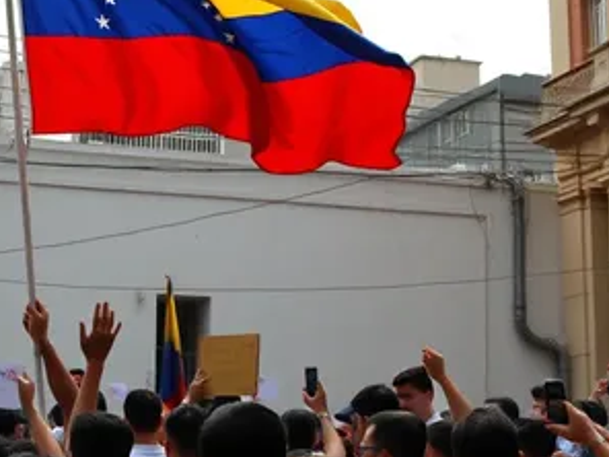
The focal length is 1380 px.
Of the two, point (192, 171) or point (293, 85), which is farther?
point (192, 171)

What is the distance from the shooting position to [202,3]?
8168 mm

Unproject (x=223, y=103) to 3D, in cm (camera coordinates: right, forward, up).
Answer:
(-48, 821, 74)

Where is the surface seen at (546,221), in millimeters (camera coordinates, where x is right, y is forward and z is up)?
(4075, 23263, 119)

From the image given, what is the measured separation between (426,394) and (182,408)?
5.79ft

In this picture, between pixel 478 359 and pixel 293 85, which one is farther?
pixel 478 359

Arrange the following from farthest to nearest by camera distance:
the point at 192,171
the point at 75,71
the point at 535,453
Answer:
1. the point at 192,171
2. the point at 75,71
3. the point at 535,453

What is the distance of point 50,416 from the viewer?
33.9 ft

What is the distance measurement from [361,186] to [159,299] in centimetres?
380

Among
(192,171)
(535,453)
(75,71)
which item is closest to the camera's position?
(535,453)

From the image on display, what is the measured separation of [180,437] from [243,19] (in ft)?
11.2

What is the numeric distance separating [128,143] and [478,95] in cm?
945

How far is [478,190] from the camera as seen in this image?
2268 centimetres

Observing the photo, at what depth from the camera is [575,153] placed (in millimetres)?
23136

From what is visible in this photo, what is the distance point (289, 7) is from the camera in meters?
8.32

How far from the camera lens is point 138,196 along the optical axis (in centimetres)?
2025

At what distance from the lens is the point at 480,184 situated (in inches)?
893

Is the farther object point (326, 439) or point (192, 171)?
point (192, 171)

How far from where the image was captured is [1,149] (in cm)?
1938

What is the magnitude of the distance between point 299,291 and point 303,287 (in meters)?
0.10

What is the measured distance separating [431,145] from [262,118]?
21.0m

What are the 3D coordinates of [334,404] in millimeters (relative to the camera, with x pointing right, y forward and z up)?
(456, 20944, -2688)

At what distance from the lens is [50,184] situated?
19.7 metres
